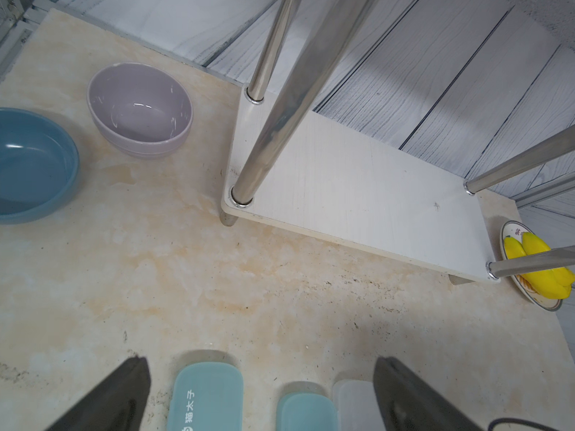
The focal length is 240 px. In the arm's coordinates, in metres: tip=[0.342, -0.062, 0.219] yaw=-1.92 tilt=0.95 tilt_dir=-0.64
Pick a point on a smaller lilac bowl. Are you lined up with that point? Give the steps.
Smaller lilac bowl: at (140, 106)
Where the gripper would land, going straight down: (185, 351)
Gap right in the picture ≈ -0.092 m
Gap up in the picture ≈ 0.276 m
Picture right, in the arm's axes = (cos(yaw), sin(yaw)) = (cos(-1.92), sin(-1.92)) = (-0.342, -0.940)
Picture up, in the arm's axes = (-sin(yaw), cos(yaw)) = (0.940, -0.342)
Move = gap right × picture right + gap up × picture up = -0.092 × (-0.342, -0.940) + 0.276 × (0.940, -0.342) = (0.291, -0.008) m
New position = tip + move = (0.342, -0.062) + (0.291, -0.008) = (0.633, -0.070) m
Distance to move = √(0.291² + (-0.008)²) = 0.291 m
Lined up (within 0.02 m)? 0.291 ≥ 0.02, so no
